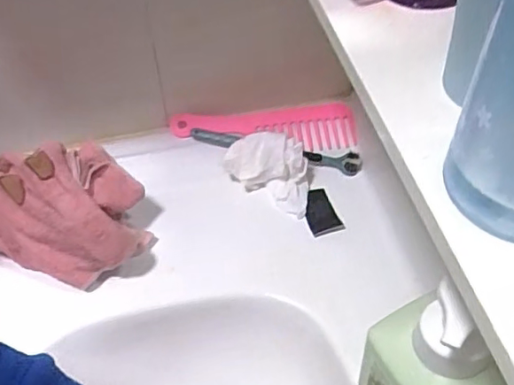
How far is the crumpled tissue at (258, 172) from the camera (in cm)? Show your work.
Opposite edges: (283, 133), (283, 211)
True span ≈ 8.4 cm
Span in pixels = 211 - 133 = 78 px
Focal length ≈ 550 px
Distance from the camera = focal length * true span / span in pixels = 550 * 8.4 / 78 = 59.2 cm
